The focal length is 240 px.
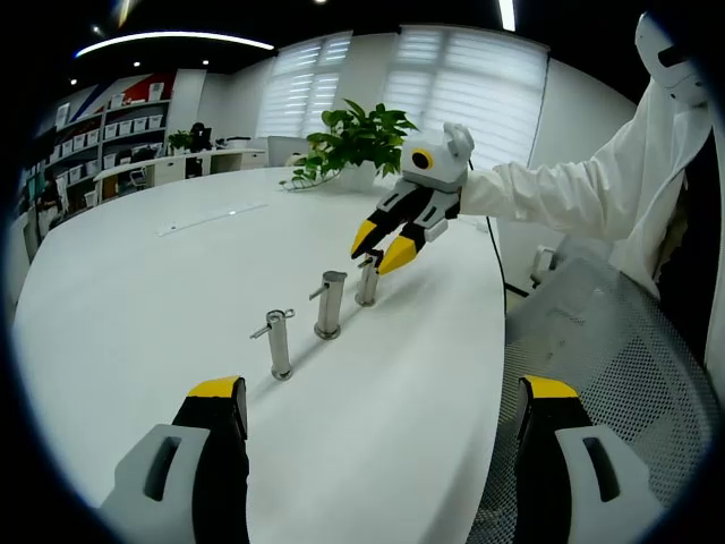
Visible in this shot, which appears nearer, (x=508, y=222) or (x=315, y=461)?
(x=315, y=461)

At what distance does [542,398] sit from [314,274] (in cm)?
29.3

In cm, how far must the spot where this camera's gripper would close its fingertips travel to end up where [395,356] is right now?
11.1

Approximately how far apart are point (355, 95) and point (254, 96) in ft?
7.59

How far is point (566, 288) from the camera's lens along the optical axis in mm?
245

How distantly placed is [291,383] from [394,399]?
0.281 ft

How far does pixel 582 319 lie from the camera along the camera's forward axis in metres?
0.20

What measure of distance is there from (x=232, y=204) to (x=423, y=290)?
1.666ft

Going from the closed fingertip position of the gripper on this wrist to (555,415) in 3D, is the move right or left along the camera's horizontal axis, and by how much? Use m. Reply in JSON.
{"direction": "right", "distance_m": 0.064}

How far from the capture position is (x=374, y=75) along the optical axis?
6.805 feet

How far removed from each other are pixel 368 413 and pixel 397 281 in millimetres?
213

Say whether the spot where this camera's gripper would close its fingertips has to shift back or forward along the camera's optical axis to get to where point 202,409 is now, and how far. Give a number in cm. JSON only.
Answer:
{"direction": "back", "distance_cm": 5.3}

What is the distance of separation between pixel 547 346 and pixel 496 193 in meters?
0.22

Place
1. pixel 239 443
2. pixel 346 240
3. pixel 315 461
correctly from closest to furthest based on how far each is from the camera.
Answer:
pixel 239 443, pixel 315 461, pixel 346 240

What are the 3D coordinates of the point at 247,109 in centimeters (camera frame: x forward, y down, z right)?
(312.1, -306.6, -239.5)

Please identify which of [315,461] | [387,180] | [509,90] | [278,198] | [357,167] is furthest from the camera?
[509,90]

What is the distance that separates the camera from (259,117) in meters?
3.04

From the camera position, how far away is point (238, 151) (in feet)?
7.66

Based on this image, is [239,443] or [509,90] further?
[509,90]

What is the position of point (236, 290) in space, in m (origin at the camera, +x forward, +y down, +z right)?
(0.250, 0.017, -0.169)

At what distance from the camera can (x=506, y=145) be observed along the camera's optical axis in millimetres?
1804

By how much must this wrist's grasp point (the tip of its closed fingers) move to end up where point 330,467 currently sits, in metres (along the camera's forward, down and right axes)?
(0.004, 0.068, -0.035)

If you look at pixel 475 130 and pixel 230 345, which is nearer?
pixel 230 345

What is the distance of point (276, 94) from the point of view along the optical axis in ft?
9.04

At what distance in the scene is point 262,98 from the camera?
290.1 centimetres

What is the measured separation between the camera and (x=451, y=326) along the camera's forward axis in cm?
28.3

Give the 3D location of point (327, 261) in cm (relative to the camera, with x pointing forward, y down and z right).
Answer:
(35.9, -2.3, -7.6)
